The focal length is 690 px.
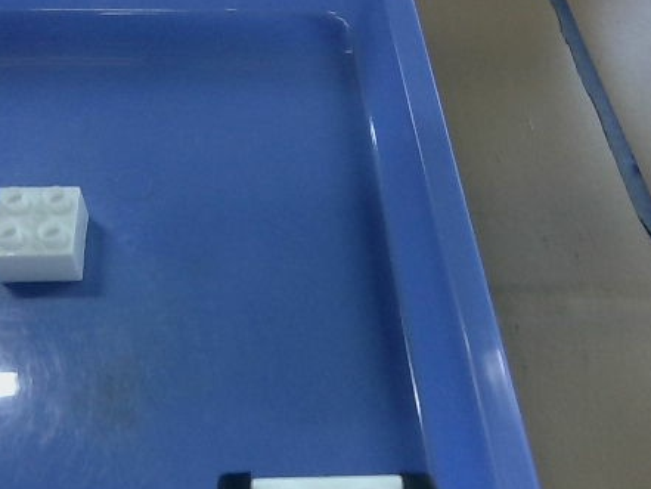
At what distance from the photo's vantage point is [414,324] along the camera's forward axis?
26.5 cm

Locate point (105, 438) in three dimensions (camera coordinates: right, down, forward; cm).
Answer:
(-7.7, 6.7, 23.2)

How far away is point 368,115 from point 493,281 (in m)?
0.100

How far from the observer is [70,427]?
0.232 metres

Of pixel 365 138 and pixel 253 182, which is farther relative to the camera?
pixel 365 138

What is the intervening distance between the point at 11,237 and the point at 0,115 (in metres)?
0.088

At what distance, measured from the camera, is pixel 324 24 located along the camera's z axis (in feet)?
1.198

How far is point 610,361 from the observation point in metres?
0.275

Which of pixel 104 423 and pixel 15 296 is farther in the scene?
pixel 15 296

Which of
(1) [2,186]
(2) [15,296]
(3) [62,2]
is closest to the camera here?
(2) [15,296]

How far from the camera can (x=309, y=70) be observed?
13.60 inches

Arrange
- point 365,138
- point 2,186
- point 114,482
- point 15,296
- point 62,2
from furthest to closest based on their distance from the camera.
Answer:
point 62,2 → point 365,138 → point 2,186 → point 15,296 → point 114,482

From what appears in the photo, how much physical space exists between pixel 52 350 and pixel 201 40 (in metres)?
0.181

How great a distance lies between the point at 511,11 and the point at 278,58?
13.8 centimetres

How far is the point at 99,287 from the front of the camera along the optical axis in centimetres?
26.5

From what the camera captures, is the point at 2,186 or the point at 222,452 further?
the point at 2,186

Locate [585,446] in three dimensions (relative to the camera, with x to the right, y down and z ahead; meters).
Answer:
(0.094, 0.073, 0.253)

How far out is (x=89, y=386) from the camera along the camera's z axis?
0.241 metres

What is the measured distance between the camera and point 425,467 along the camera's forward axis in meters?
0.238

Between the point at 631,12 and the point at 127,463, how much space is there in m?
0.357

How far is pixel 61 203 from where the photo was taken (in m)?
0.259

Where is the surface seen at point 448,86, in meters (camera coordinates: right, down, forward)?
(0.061, -0.080, 0.355)

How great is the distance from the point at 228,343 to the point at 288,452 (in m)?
0.048
